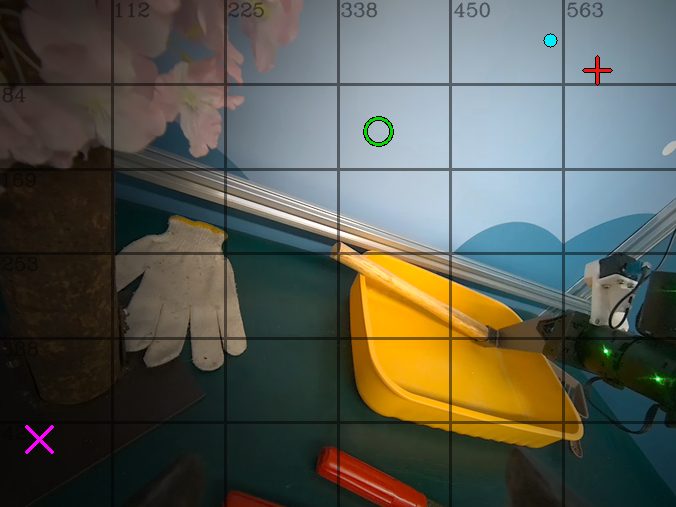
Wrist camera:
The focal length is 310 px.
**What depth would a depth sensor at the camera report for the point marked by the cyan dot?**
About 15.8 inches.

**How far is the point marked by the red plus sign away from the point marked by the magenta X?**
About 28.0 inches.

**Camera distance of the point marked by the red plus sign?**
About 17.0 inches.

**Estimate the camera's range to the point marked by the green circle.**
About 17.5 inches.

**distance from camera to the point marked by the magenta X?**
About 8.6 inches.

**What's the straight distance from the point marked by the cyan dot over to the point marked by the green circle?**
About 9.4 inches.

